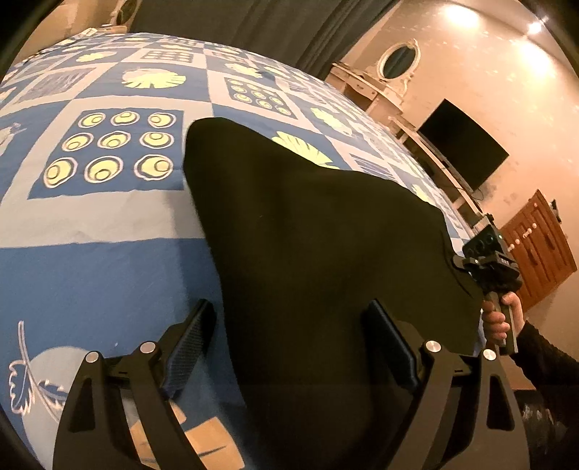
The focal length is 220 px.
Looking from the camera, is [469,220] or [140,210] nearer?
[140,210]

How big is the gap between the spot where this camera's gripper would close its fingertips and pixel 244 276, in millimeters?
48

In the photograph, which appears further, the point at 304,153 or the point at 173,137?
the point at 304,153

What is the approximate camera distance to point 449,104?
4.387 feet

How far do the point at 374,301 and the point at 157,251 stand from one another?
0.124 m

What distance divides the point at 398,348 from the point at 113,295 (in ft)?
0.450

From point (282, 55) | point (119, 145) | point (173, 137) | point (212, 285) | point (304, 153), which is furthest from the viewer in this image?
point (282, 55)

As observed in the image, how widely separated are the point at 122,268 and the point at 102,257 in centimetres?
1.6

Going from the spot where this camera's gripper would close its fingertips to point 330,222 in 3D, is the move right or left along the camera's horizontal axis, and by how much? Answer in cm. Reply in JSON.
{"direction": "right", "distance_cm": 2.4}

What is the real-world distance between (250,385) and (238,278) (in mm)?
48

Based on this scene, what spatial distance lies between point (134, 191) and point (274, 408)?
0.519 feet

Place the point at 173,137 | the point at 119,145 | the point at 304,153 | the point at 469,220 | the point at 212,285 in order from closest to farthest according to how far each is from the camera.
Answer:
the point at 212,285, the point at 119,145, the point at 173,137, the point at 304,153, the point at 469,220

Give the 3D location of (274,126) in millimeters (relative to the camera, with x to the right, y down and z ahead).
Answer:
(-25, -175, 306)

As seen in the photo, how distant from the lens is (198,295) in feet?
0.365

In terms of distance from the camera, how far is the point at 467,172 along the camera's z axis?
1309 mm

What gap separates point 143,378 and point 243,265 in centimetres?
6.2

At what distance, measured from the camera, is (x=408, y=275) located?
15.2 cm

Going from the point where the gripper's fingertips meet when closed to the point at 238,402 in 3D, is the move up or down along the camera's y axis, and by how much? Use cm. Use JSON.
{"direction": "down", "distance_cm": 4.4}

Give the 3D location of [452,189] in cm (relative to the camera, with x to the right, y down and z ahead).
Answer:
(131.9, -42.3, 142.0)

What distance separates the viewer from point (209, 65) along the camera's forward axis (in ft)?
1.336

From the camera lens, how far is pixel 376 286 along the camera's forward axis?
13.1cm

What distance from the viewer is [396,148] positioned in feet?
2.588

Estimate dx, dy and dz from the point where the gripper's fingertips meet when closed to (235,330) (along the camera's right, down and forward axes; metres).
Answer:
(-0.024, 0.004, -0.042)

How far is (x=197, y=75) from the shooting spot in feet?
1.071

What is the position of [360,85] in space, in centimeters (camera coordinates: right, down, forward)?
(79.2, -175.6, 194.7)

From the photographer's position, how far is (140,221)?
0.118 m

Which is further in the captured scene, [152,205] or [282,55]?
[282,55]
